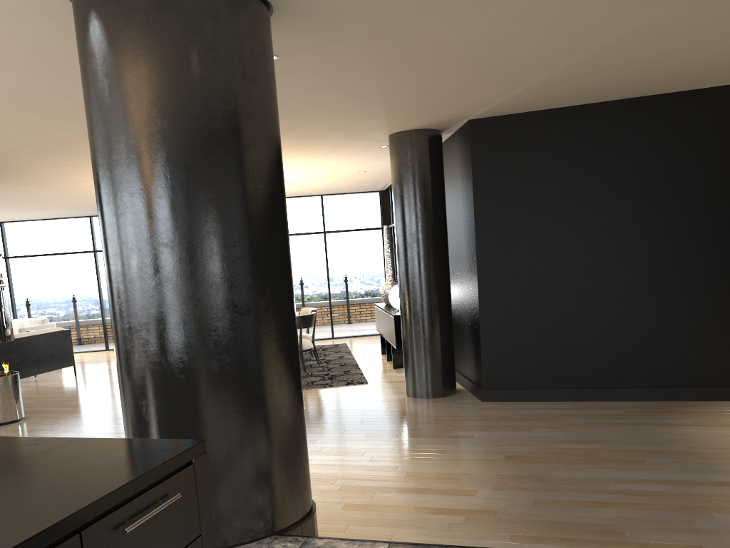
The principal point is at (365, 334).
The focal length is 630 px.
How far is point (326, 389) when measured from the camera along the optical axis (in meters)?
7.42

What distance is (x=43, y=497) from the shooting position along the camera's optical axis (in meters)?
1.30

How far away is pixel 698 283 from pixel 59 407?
7.03 m

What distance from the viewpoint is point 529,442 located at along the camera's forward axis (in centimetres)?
489

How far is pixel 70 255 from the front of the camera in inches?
500

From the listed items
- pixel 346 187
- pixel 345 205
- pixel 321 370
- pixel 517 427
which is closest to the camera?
pixel 517 427

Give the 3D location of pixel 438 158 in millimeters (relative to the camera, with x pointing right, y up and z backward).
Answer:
(740, 1783, -6370)

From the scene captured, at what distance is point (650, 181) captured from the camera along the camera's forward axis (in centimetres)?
560

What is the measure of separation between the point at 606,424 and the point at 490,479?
1594 mm

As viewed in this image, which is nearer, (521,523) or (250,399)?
(250,399)

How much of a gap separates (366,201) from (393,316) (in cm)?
458

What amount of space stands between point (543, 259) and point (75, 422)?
16.7 feet

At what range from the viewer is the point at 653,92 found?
5421mm

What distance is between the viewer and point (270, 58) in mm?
2993

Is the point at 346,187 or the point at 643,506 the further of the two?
the point at 346,187

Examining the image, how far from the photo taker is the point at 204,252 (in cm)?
277

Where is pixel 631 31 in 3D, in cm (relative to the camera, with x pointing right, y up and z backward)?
(160, 182, -377)

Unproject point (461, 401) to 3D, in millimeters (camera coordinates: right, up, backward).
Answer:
(977, -677, -6367)

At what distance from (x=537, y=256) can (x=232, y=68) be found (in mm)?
3898

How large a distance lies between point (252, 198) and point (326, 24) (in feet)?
3.72

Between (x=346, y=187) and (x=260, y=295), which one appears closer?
(x=260, y=295)

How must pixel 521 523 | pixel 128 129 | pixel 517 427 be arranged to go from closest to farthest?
1. pixel 128 129
2. pixel 521 523
3. pixel 517 427

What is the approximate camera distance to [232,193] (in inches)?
111
